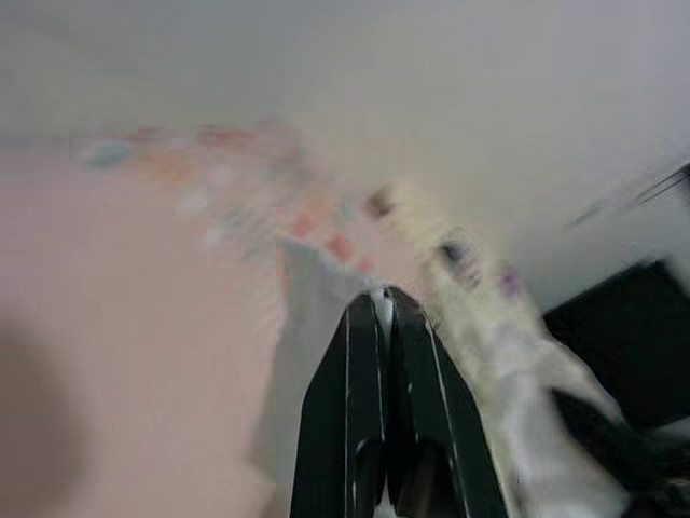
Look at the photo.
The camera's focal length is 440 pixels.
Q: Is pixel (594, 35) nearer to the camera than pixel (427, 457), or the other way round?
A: pixel (427, 457)
